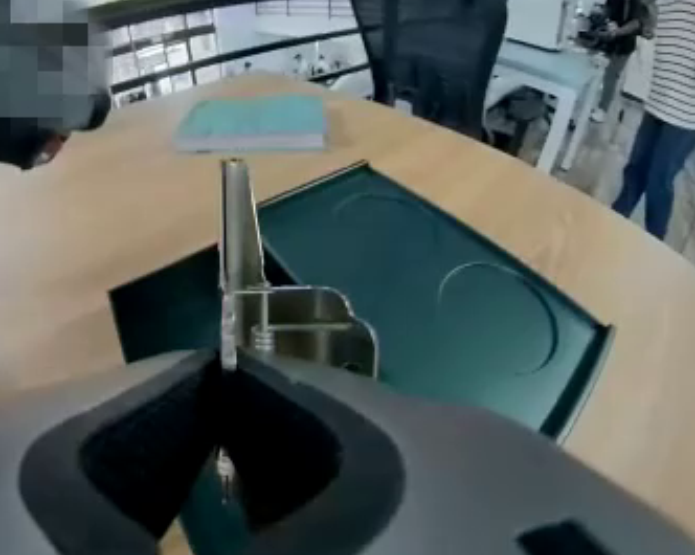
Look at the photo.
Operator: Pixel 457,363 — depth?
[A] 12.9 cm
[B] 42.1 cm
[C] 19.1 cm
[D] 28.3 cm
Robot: C
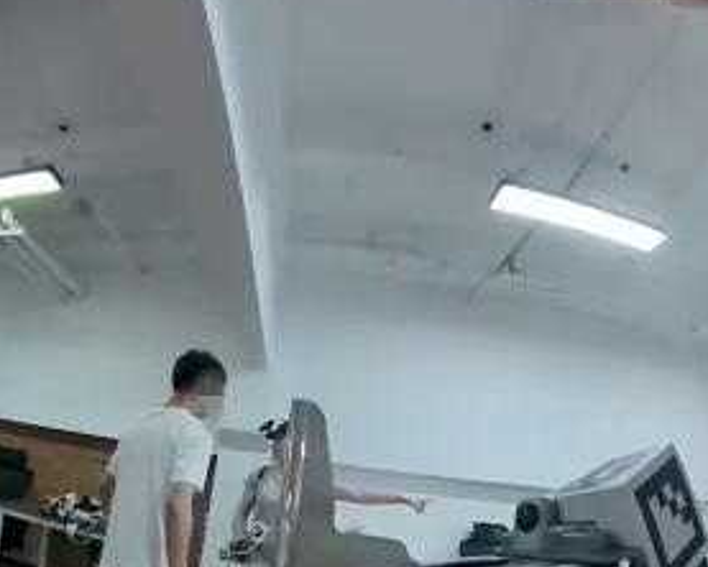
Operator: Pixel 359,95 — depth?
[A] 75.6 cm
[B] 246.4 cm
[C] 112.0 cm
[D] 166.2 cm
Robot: B
